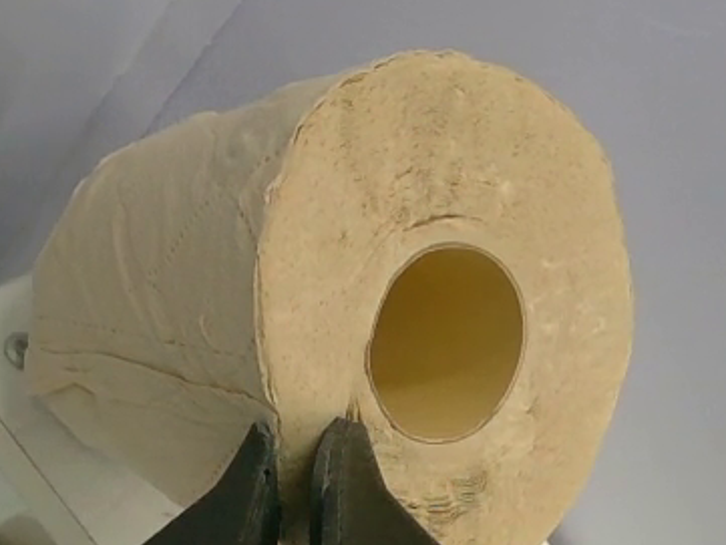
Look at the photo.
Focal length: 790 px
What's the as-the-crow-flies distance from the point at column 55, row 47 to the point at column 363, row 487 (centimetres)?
Just about 30.6 centimeters.
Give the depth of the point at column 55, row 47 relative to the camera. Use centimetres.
The depth is 34.9 centimeters.
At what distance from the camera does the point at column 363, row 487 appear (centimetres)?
The point at column 363, row 487 sits about 10.5 centimeters away.
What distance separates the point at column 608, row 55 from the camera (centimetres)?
Approximately 32.9 centimeters.
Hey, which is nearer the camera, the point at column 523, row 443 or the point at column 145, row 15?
The point at column 523, row 443 is the nearer one.
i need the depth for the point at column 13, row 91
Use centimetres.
Close to 35.9 centimeters.
